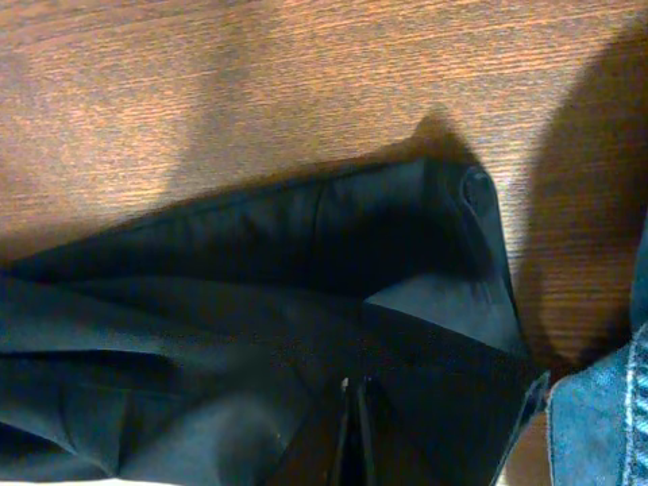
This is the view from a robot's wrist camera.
<question>I need to know: is the spot at (58, 350) nearer the camera than the spot at (147, 27) is? Yes or no?</question>
<answer>no</answer>
<question>Check whether the distance from the camera to the spot at (108, 37) exceeds 300 millimeters. Yes or no?</question>
<answer>no</answer>
<question>Taking depth into account, what's the distance between the spot at (58, 350) and the spot at (6, 186)? Answer in a sentence.</question>
<answer>The distance is about 81 millimeters.</answer>
<question>What's the range from the camera to the spot at (19, 400)? Answer in a sentence.</question>
<answer>The spot at (19, 400) sits about 229 millimeters away.</answer>
<question>does the spot at (280, 334) sit further than 100 millimeters away from the lens
Yes or no?</question>
<answer>yes</answer>
<question>Can you tell how far the spot at (142, 78) is from the camera? Answer in a sentence.</question>
<answer>Its depth is about 181 millimeters.</answer>
<question>Camera distance of the spot at (6, 186)? Tell me briefly.</question>
<answer>212 millimeters or so.</answer>
<question>Quick check: how far is the spot at (142, 78) from the spot at (280, 334)? Tell me briefly.</question>
<answer>About 121 millimeters.</answer>
